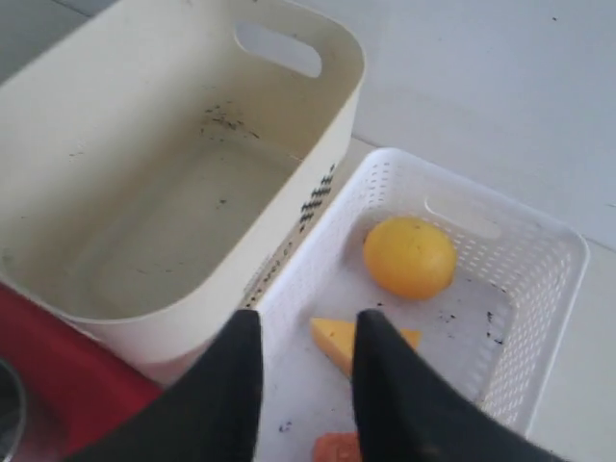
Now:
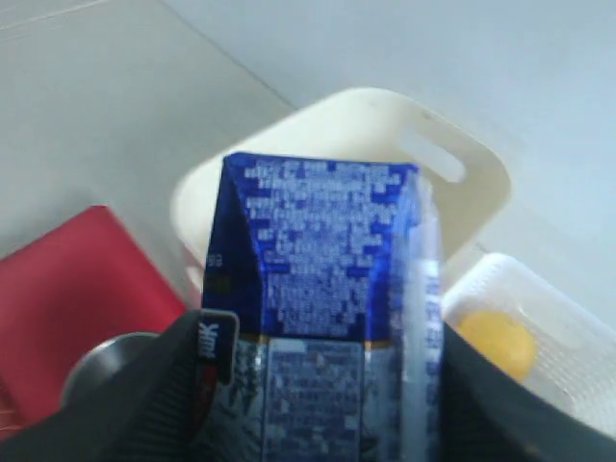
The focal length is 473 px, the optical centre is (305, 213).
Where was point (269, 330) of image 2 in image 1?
moved
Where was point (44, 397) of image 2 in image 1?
out of view
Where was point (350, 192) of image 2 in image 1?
out of view
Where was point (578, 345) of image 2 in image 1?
[499, 232]
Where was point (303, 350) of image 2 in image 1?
moved
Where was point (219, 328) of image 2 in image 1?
moved
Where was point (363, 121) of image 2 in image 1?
[190, 28]
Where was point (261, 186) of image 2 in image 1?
out of view
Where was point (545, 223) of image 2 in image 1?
[439, 98]
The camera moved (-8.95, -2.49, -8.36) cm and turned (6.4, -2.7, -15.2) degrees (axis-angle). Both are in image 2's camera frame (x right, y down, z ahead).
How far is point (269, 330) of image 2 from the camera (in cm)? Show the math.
Match in image 1: it moved, so can't triangulate
Depth ≈ 9.0 cm
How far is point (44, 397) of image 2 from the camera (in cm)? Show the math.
Match in image 1: out of view, so can't triangulate
Depth ≈ 36.1 cm
